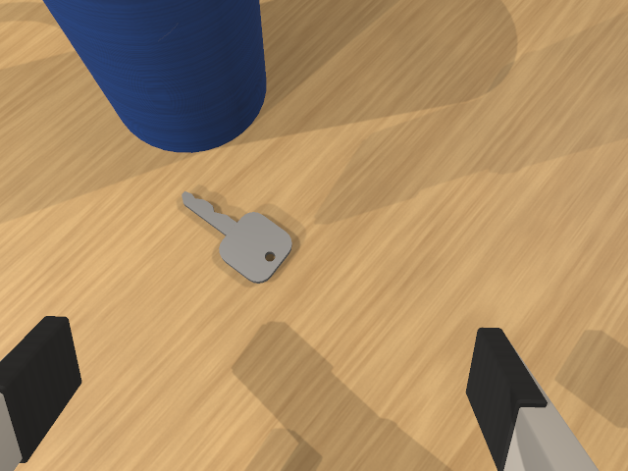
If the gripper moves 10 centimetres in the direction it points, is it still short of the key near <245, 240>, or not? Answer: Nope.
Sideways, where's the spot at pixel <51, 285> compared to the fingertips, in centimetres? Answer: Just about 8.9 centimetres to the left.
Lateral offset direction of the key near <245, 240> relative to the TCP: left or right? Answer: Should be left.
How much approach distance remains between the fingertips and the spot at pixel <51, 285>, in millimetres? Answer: 55 millimetres forward.
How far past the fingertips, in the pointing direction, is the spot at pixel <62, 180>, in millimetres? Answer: 83 millimetres in the pointing direction.
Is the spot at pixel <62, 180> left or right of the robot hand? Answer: Left, judging by the image.
